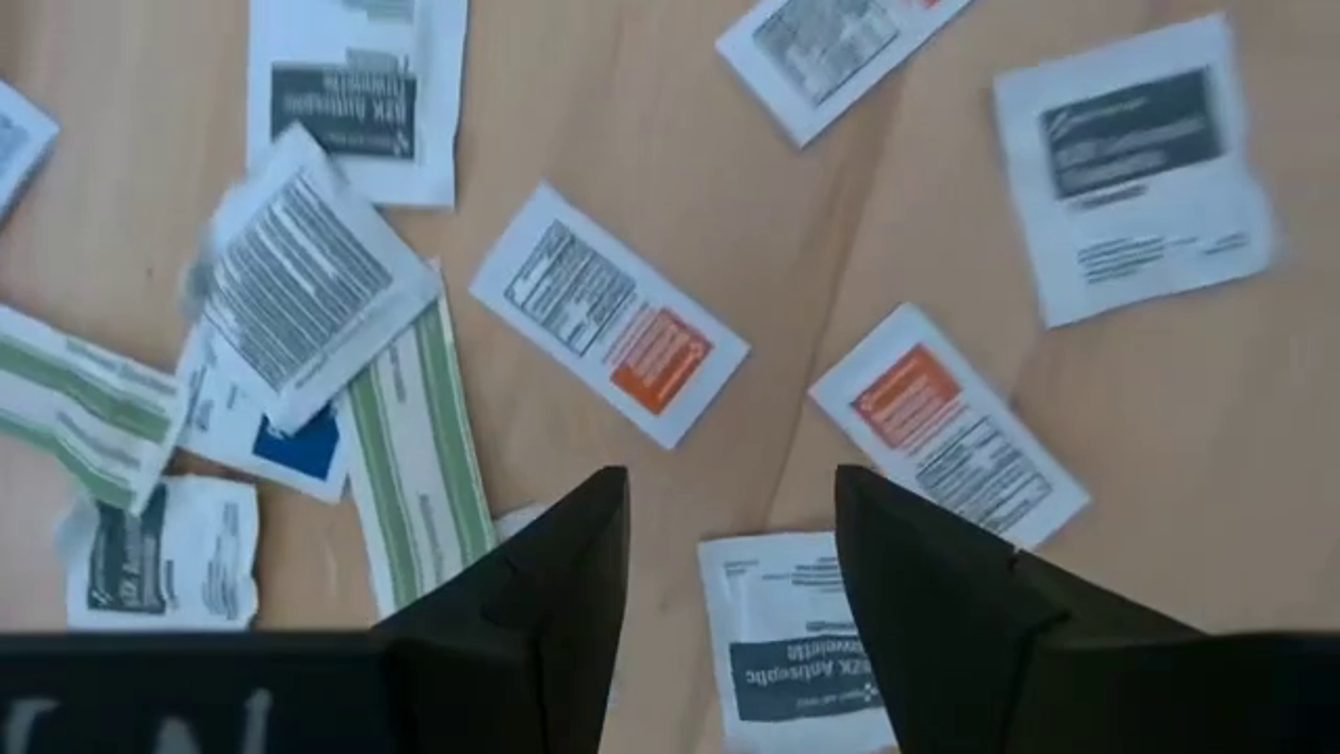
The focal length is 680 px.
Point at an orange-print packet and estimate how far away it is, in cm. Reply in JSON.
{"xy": [610, 315], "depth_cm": 16.1}
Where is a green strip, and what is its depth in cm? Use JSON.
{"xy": [415, 459], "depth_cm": 16.6}
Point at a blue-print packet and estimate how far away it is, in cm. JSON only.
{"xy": [796, 654], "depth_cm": 16.3}
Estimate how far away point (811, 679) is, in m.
0.16
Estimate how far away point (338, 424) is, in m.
0.17
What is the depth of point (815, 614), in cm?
16.2
